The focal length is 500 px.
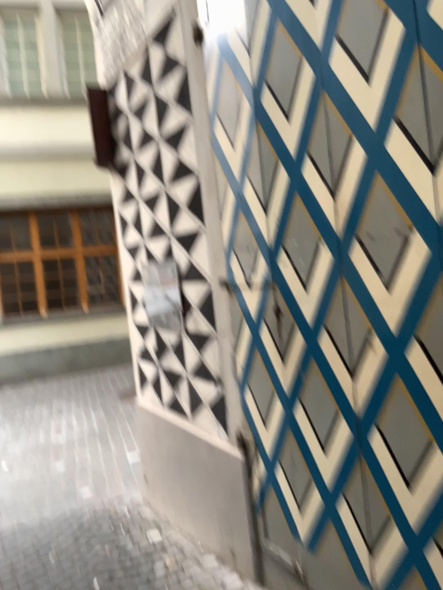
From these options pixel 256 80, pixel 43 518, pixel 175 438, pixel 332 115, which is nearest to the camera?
pixel 332 115

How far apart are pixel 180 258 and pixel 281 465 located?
1.19 meters

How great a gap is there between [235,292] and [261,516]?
1.02 meters

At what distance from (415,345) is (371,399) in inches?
10.6

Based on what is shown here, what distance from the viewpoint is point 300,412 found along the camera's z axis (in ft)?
6.28

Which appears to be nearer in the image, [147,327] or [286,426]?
[286,426]

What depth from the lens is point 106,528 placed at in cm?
326

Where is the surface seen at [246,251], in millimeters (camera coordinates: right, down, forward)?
(104, -178, 2111)

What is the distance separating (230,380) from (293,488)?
57 cm

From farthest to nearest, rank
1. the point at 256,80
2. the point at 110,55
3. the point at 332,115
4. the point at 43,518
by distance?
the point at 43,518 > the point at 110,55 > the point at 256,80 > the point at 332,115

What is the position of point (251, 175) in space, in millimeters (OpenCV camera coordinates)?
(117, -476, 2008)

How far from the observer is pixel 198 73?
2.29 metres

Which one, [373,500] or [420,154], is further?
[373,500]

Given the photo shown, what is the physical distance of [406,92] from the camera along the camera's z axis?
52.7 inches

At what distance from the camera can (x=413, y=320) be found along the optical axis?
141 centimetres

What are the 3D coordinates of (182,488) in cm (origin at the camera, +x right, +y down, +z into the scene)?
(-24, 118, 300)

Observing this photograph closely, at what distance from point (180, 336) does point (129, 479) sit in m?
1.77

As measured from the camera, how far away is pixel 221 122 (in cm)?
216

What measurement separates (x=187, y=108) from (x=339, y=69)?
3.55ft

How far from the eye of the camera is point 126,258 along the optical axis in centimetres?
335

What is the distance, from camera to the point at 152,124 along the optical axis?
2.80 m

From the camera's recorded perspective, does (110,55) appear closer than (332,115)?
No

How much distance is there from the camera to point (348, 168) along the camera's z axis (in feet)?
5.10
